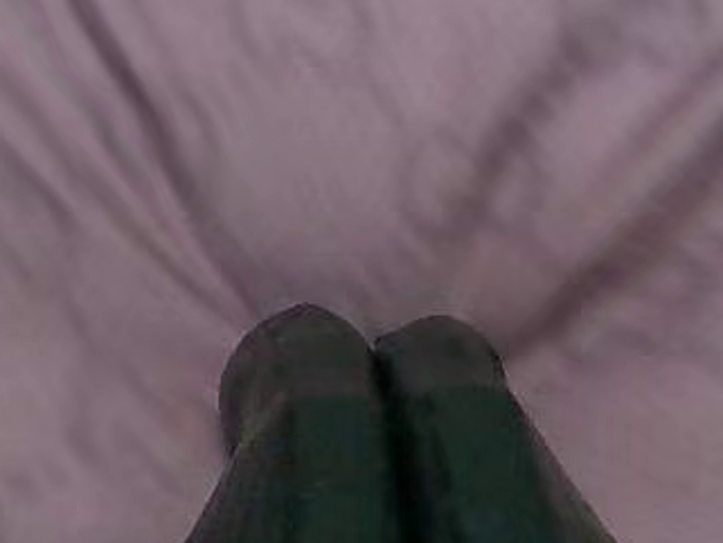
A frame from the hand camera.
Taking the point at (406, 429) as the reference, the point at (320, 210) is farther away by 3.7 cm.
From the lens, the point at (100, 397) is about 11.2 cm away.
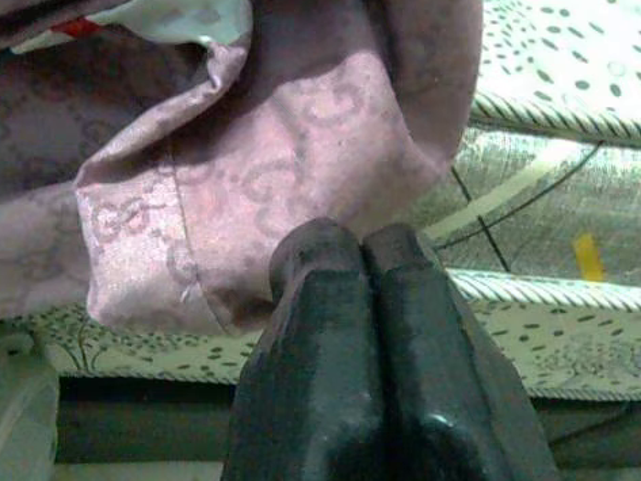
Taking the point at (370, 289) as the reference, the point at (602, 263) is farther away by 16.0 cm.
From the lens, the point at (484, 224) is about 21.5 cm away.
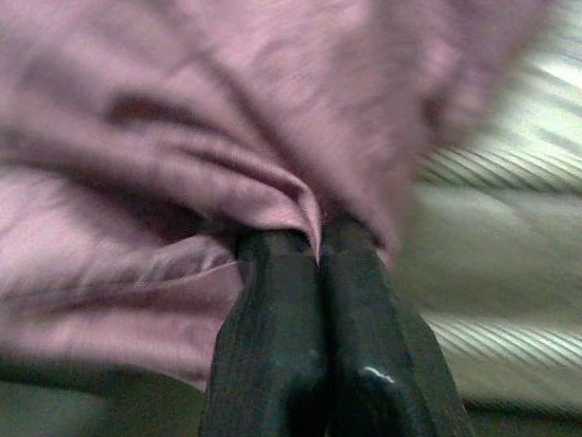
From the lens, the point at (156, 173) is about 8.7 cm away.
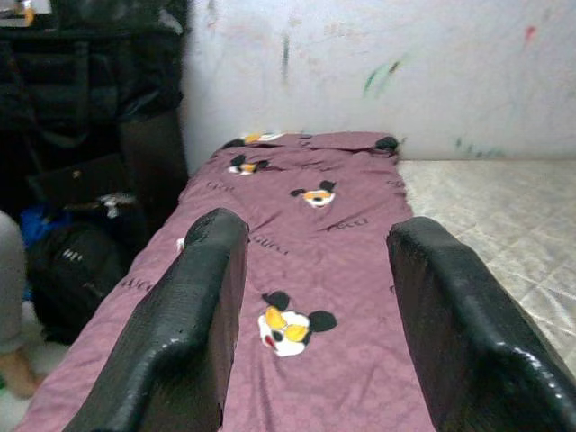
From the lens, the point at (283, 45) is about 117.5 cm away.
